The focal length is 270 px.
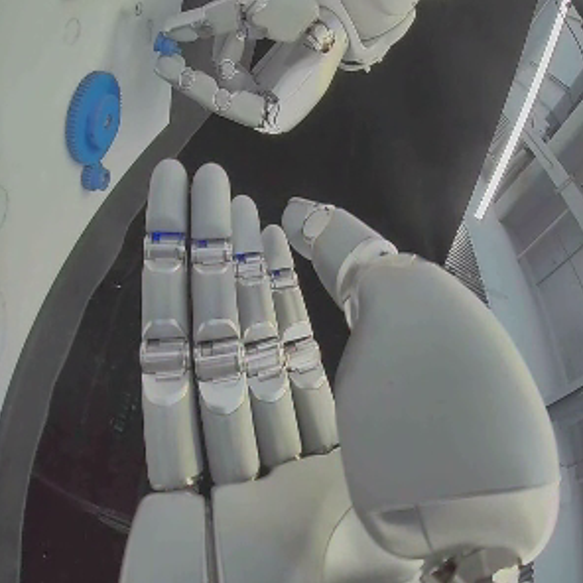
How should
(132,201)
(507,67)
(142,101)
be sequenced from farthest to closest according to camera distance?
(507,67)
(132,201)
(142,101)

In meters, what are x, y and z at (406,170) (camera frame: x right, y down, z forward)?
(0.391, -0.345, 0.828)

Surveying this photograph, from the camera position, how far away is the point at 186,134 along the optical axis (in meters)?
0.421

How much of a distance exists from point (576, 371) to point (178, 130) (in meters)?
2.967

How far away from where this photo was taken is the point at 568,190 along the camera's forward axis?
54.52 inches

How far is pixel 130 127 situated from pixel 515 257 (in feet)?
10.271

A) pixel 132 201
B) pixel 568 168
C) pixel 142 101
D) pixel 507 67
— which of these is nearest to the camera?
pixel 142 101

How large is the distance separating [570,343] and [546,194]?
4.202 feet

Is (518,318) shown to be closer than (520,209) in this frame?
Yes

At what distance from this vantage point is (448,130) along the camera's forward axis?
0.737m

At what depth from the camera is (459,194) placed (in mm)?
882

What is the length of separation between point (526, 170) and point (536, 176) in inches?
4.93

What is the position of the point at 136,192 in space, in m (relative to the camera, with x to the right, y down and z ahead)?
(-0.207, -0.102, 0.317)

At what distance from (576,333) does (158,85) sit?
2982 mm

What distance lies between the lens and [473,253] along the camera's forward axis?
1712mm

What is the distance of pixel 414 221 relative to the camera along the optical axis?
0.959m

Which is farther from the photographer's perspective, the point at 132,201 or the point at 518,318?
the point at 518,318

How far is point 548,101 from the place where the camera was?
1.726m

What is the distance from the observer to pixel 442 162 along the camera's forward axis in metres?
0.804

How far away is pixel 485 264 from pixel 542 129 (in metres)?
1.595

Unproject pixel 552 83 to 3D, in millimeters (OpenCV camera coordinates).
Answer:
(2914, -2041, 1707)

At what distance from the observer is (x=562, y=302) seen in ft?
5.366
